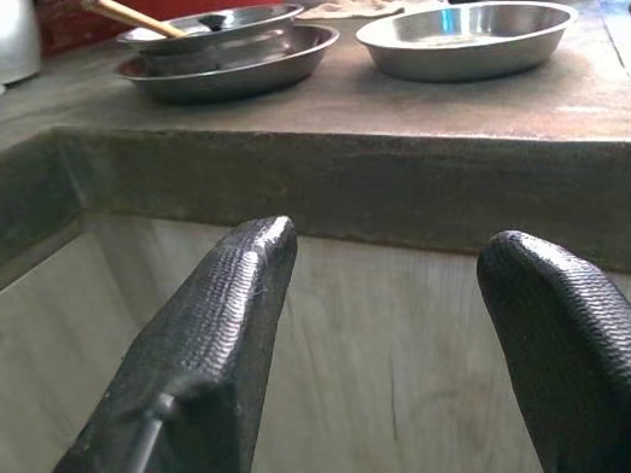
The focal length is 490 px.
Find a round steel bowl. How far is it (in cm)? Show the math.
Position in the image: (270, 71)
Opposite edges: (138, 87), (324, 50)
Size in pixels = √((324 - 138)² + (87 - 50)²) = 190 px
Actual size ≈ 14.3 cm
Depth = focal length × actual size / size in pixels = 490 × 14.3 / 190 = 36.9 cm
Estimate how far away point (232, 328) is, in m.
0.064
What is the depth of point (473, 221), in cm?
28.0
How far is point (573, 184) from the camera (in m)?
0.248
